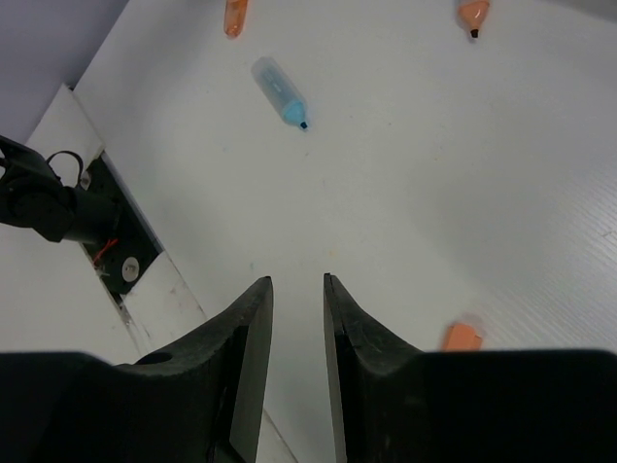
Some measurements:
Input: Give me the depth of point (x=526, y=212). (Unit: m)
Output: approximately 0.264 m
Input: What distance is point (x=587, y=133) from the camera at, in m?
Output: approximately 0.254 m
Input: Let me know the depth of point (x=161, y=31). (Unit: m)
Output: approximately 0.508 m
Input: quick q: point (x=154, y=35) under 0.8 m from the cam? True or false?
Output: true
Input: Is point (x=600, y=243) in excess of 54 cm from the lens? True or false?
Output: false
